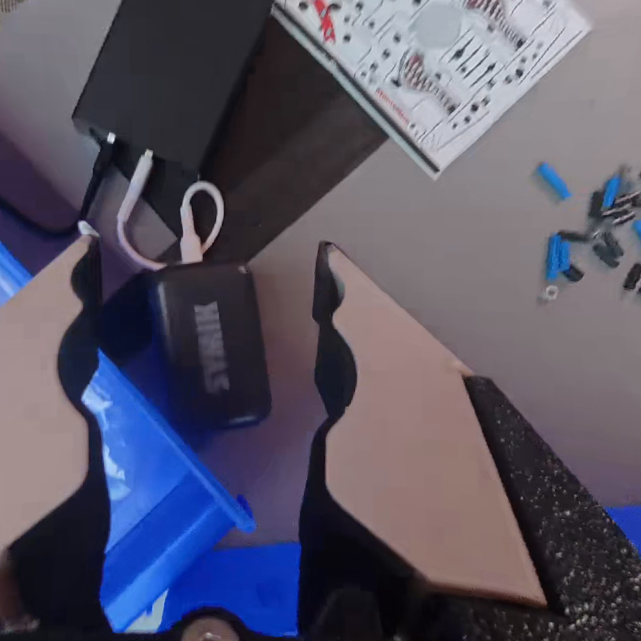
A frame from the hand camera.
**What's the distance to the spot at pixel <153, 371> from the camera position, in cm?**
27.5

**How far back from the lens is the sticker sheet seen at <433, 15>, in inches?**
11.8

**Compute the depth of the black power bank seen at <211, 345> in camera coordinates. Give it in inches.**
8.9

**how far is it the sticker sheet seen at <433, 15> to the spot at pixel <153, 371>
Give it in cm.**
24.0

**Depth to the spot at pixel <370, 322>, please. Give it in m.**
0.109

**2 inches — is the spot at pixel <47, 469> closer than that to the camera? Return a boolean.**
false

